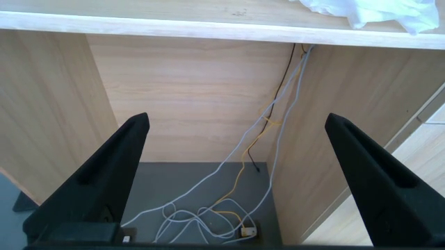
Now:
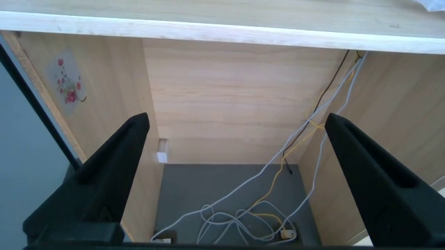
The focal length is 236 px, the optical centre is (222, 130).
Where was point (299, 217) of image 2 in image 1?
[261, 214]
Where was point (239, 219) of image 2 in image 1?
[200, 216]
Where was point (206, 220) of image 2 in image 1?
[166, 218]
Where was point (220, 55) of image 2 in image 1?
[166, 52]
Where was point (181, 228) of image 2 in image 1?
[141, 226]
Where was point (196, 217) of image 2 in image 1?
[156, 214]
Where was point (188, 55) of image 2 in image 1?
[134, 52]
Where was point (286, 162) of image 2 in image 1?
[252, 160]
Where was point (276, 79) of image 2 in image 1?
[227, 75]
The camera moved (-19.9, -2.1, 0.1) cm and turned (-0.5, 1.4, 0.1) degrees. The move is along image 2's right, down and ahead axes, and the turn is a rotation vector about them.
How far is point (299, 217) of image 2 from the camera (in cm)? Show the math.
Match in image 1: (261, 214)
Lens distortion: small
Without the rotation = (261, 214) rotated by (0.5, -1.4, -0.1) degrees = (255, 211)
Parallax in x = 255 - 299 = -44 px
Pixels from centre = 255 - 222 = 33 px
Depth = (focal length · move right - pixels from centre · move ahead) / parallax = (236 · (-19.9) - 33 · 0.1) / (-44) = (-4696.4 - 3.3) / (-44) = -4699.7 / (-44) = 106.8 cm
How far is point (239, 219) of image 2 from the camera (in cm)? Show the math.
Match in image 1: (200, 216)
Lens distortion: small
Without the rotation = (200, 216) rotated by (0.5, -1.4, -0.1) degrees = (194, 214)
Parallax in x = 194 - 239 = -45 px
Pixels from centre = 194 - 222 = -28 px
Depth = (focal length · move right - pixels from centre · move ahead) / parallax = (236 · (-19.9) - (-28) · 0.1) / (-45) = (-4696.4 - (-2.8)) / (-45) = -4693.6 / (-45) = 104.3 cm
